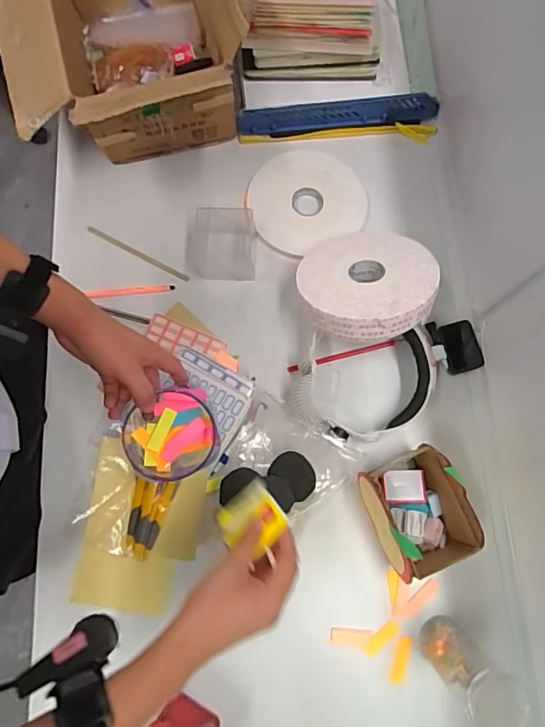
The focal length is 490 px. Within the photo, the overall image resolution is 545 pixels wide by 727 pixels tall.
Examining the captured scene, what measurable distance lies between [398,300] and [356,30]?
370mm

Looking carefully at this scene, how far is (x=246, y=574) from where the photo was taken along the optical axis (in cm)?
44.5

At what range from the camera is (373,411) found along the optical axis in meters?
0.686

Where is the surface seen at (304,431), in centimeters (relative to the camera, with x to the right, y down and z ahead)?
(4.3, 8.5, 62.7)

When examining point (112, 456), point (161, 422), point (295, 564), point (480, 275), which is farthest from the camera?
point (480, 275)

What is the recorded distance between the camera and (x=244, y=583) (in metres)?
0.441

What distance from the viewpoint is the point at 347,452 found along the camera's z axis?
61.7 cm

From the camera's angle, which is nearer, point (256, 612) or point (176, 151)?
point (256, 612)

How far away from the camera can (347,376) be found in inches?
27.52

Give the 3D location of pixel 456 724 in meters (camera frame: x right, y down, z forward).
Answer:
(0.223, 0.433, 0.602)

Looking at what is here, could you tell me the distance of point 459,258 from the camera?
762 millimetres

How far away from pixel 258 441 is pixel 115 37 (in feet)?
2.236

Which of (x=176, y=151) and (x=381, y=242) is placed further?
(x=176, y=151)

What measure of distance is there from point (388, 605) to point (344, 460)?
19.0cm

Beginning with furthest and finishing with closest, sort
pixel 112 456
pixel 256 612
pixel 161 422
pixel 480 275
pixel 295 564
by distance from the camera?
1. pixel 480 275
2. pixel 112 456
3. pixel 161 422
4. pixel 295 564
5. pixel 256 612

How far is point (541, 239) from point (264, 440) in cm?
50.2

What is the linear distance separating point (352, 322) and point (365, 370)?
0.140 metres

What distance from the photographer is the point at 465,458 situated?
0.671 m

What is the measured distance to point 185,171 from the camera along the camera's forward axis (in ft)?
2.610

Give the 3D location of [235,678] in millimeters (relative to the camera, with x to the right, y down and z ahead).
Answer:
(-45, 402, 660)

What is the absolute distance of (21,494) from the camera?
565 millimetres

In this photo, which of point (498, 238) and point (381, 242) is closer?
point (381, 242)

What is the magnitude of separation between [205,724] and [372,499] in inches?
12.65
